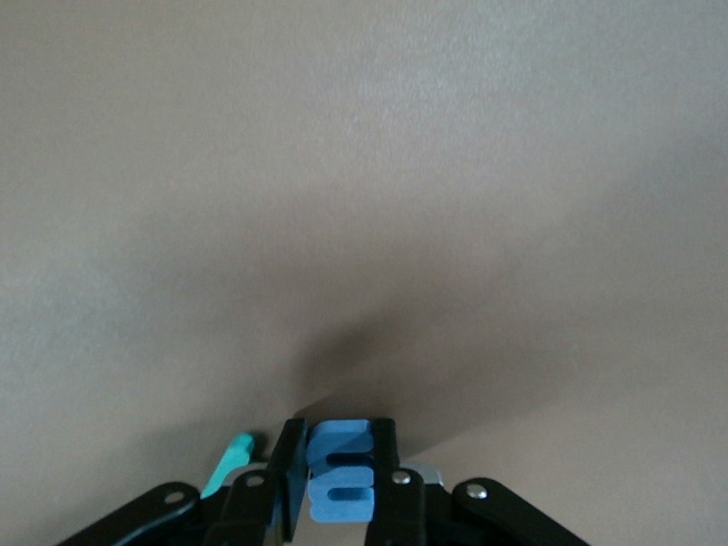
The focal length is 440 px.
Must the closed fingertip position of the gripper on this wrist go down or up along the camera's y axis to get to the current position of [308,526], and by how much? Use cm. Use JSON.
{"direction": "down", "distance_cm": 3.3}

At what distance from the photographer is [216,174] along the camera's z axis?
0.14 m

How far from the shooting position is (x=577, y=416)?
0.16 metres

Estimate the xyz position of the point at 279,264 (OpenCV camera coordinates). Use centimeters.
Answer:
(-2.9, -0.5, 14.7)

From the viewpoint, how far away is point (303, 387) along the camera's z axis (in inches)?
6.16

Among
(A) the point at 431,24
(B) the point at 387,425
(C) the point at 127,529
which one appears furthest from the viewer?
(B) the point at 387,425

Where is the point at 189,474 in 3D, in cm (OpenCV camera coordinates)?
(-6.6, 7.3, 16.3)

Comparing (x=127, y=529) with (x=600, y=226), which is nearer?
(x=127, y=529)

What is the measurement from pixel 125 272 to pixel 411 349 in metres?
0.10

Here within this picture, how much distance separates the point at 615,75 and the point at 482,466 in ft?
0.47

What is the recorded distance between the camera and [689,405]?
0.16m

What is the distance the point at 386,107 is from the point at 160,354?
0.11 meters

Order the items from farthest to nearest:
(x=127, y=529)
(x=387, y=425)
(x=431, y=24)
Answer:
(x=387, y=425) > (x=431, y=24) > (x=127, y=529)

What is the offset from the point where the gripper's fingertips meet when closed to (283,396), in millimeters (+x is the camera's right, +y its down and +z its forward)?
(-20, -20, -7)

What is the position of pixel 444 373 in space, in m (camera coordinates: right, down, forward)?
(0.027, 0.034, 0.157)

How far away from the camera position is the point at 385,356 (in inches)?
6.10

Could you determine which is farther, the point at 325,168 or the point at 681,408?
the point at 681,408

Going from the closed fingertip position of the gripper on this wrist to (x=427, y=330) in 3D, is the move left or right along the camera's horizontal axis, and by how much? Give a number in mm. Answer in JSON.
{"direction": "right", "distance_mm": 31}

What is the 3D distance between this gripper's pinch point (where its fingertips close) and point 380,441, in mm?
29

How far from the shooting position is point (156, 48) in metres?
0.13

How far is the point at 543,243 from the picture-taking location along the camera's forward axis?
0.15 m

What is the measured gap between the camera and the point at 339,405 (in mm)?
158

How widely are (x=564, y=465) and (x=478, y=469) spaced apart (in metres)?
0.03

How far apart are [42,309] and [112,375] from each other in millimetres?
32

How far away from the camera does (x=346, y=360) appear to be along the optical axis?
155 millimetres

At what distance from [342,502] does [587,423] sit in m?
0.09
